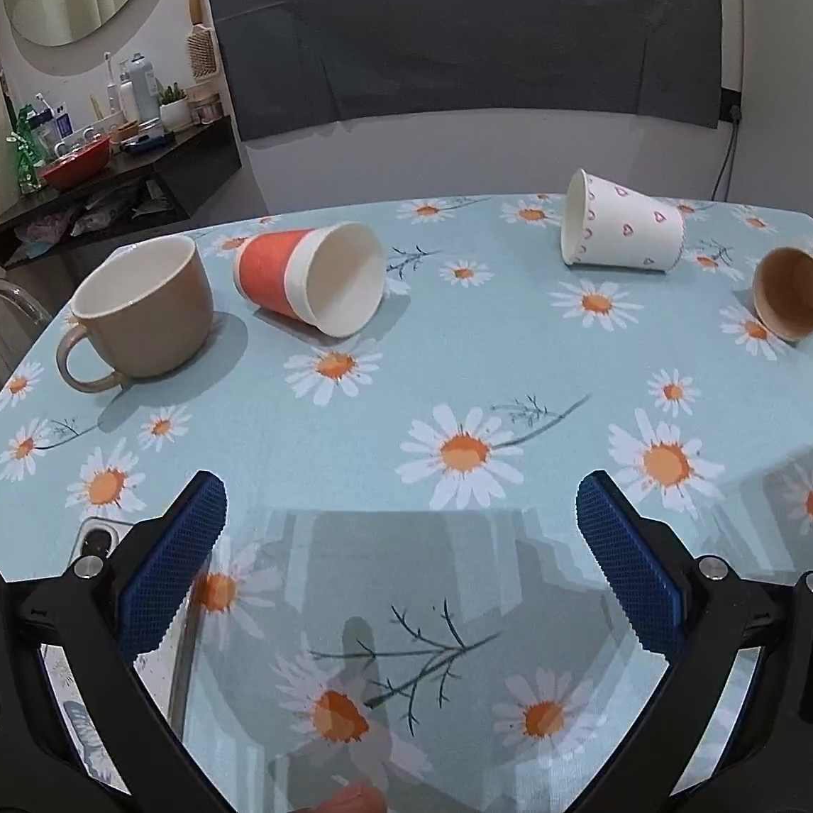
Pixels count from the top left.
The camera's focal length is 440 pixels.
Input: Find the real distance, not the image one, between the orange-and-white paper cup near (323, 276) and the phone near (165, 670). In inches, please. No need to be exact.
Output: 9 inches
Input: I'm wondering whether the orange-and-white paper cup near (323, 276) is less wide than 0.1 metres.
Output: yep
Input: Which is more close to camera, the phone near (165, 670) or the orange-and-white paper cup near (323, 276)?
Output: the phone
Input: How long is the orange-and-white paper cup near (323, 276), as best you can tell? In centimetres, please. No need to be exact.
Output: 10 centimetres
